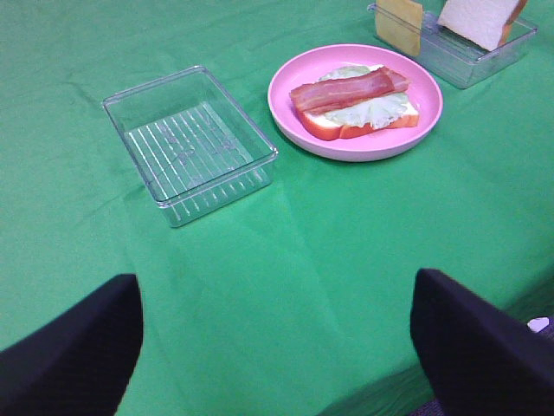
The point at (368, 55) closer than 92 cm to the lens? Write 1 for yes and 0 for no.
1
I wonder if the point at (411, 397) is further away from the camera than the point at (338, 144). Write 1 for yes and 0 for no.
0
Farther one, the point at (41, 144) or the point at (286, 334)?
point at (41, 144)
Let me know the depth of the point at (193, 325). Answer in centimetres.
37.2
